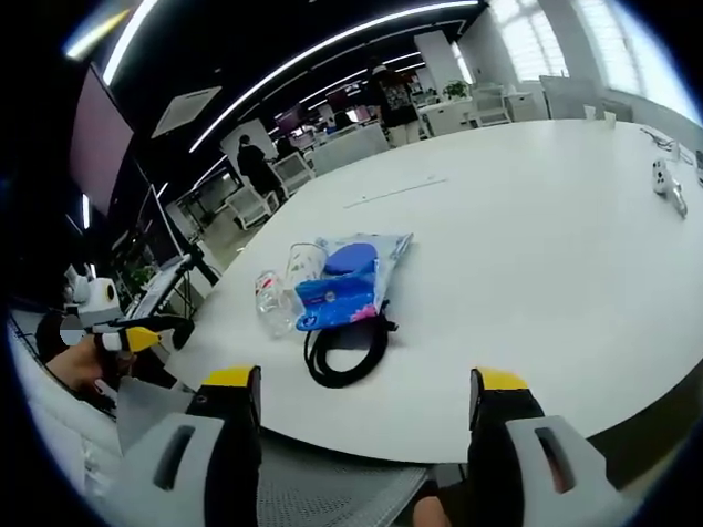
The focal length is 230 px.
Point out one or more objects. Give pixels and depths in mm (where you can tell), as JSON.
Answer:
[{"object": "blue packet", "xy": [330, 296], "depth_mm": 313}, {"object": "big white table", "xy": [529, 209], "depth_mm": 310}, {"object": "crushed clear plastic bottle", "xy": [271, 298]}]

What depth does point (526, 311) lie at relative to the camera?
0.648ft

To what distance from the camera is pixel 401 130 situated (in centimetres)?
242.8

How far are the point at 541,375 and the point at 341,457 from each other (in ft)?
0.692

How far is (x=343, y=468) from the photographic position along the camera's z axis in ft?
0.541

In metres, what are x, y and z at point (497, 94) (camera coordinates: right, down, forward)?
(1.808, -2.171, 1.930)

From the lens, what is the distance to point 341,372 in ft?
0.804

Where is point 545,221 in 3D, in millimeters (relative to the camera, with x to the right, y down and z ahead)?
(305, -69, 271)

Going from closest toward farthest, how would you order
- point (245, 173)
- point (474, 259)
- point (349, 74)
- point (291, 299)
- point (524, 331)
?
point (524, 331), point (474, 259), point (291, 299), point (245, 173), point (349, 74)

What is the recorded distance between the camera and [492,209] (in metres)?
0.358

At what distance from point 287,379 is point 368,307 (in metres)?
0.152

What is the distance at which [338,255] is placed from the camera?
0.439 m

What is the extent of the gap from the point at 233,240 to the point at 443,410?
4993 mm

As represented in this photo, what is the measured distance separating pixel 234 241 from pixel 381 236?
15.282 ft

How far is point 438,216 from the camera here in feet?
1.362

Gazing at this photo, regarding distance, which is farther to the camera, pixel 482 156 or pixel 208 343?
pixel 482 156

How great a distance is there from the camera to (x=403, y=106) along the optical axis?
2.084 m
